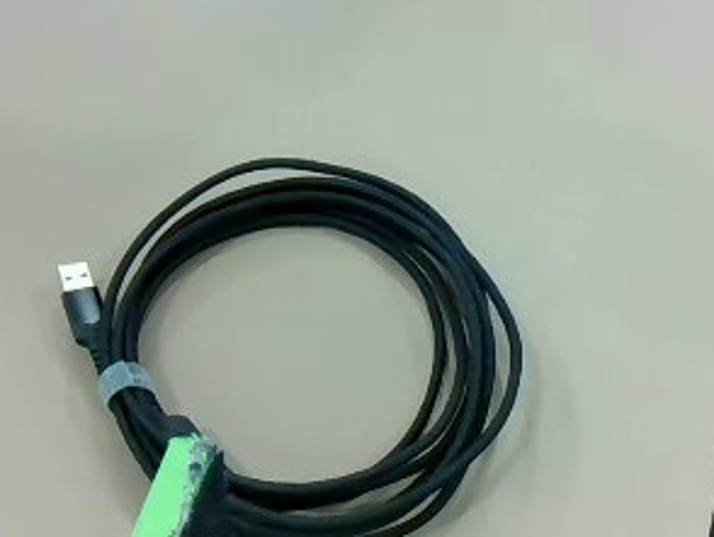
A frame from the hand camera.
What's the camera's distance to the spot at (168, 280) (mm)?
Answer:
About 343mm
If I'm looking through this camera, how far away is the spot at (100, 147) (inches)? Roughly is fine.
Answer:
About 15in
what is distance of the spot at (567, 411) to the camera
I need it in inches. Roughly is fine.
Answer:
About 12in
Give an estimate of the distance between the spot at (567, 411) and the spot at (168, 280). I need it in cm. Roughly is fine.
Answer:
About 16cm
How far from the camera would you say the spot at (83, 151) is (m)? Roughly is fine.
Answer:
About 0.38m
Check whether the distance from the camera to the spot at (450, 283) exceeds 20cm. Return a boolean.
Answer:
True
